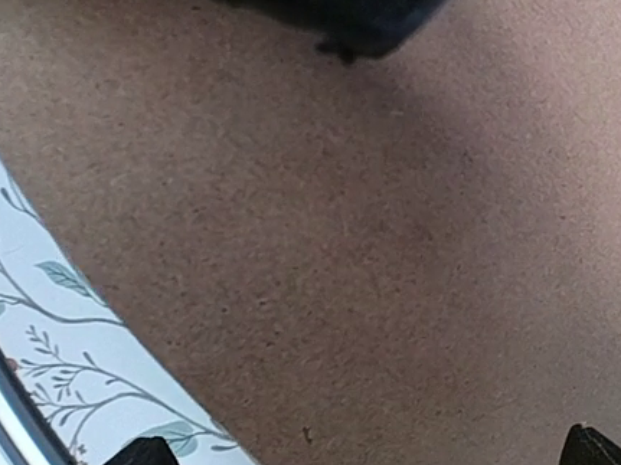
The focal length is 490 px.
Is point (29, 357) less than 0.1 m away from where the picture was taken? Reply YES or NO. NO
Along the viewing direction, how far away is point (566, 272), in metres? 0.174 m
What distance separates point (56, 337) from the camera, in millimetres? 188 mm
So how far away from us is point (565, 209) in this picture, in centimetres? 17.7 cm
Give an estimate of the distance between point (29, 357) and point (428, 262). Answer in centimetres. 17.0 cm
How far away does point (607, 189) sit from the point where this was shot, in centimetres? 17.7 cm
